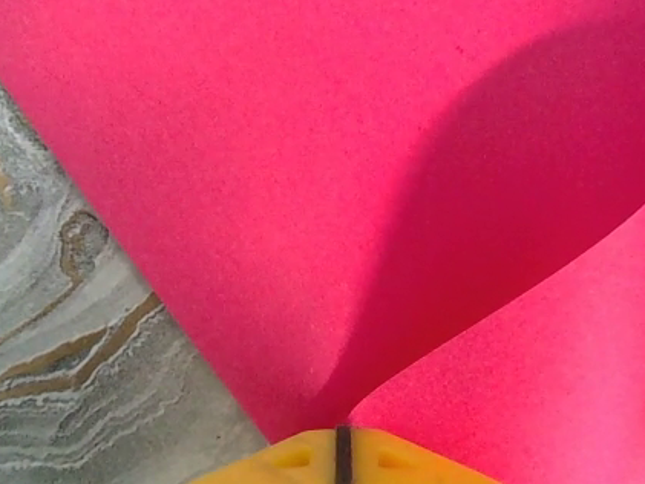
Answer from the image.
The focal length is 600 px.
1. Find the distance between pixel 386,452 and pixel 247,114. Report lengths in centimetres.
5.4 centimeters
2. I want to know how far pixel 247,114 is from the camera. Report lengths in centimetres.
9.4 centimeters
3. How far is pixel 310,155 from pixel 55,451? Report lengths in centimetres.
6.0 centimeters
4. Please report the distance between the lens and pixel 55,451. Report lengths in centimetres.
9.2 centimeters
5. From the camera's viewpoint, is pixel 564,11 closer in than pixel 386,452?
no
6. How far from the camera would you say pixel 310,155 is? Report lengths in centimetres.
9.7 centimeters
7. Checking: how far is pixel 207,363 from my camera right now? Report lengths in centimetres.
9.7 centimeters
8. So how far away from us is pixel 138,124 in this picture? Report lengths in centimetres.
9.0 centimeters
